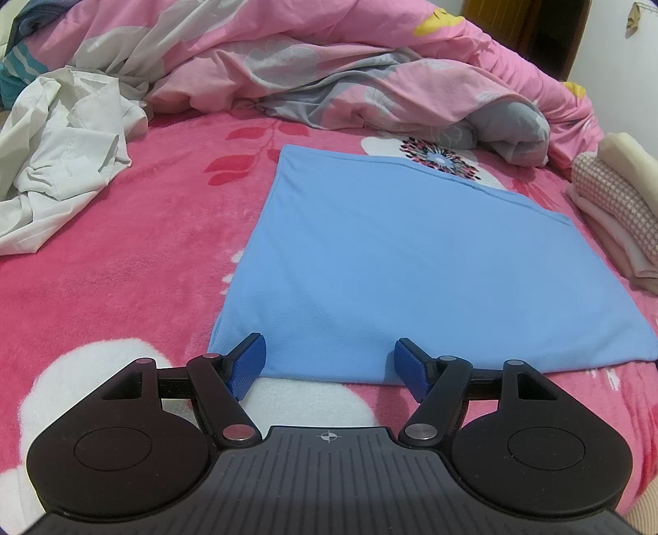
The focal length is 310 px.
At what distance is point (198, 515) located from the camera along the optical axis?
3.8cm

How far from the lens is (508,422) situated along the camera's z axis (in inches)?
2.39

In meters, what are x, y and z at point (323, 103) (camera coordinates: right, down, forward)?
(-0.009, -0.248, 0.416)

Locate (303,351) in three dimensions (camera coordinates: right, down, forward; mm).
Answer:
(-14, 43, 156)

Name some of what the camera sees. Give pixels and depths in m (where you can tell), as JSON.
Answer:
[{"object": "light blue cloth", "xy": [411, 255], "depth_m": 0.240}, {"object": "pink fleece blanket", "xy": [123, 267], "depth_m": 0.171}, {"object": "crumpled white shirt", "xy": [61, 156]}]

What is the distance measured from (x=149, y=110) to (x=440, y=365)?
467 millimetres

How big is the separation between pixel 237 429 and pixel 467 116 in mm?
582

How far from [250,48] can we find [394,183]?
0.937ft

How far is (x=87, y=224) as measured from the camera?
192mm

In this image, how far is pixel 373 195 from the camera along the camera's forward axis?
0.979ft

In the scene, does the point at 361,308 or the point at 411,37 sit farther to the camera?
the point at 411,37

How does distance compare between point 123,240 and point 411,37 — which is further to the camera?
point 411,37

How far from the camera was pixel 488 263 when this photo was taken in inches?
10.10

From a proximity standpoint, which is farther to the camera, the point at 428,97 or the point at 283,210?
the point at 428,97

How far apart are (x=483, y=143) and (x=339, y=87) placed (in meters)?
0.324

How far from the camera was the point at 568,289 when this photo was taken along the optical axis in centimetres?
25.9

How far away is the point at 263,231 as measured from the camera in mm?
221

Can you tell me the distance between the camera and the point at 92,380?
0.113m
